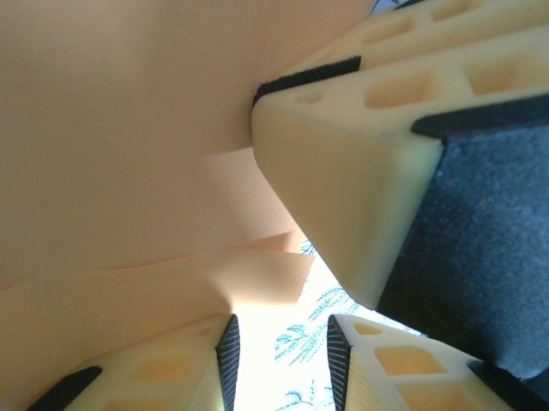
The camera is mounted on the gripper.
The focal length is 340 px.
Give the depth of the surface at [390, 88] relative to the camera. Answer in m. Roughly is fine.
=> Estimated at 0.05 meters.
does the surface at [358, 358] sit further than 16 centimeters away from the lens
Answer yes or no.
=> no
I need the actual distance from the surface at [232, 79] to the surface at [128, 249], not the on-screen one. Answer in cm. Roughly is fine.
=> Roughly 4 centimeters.
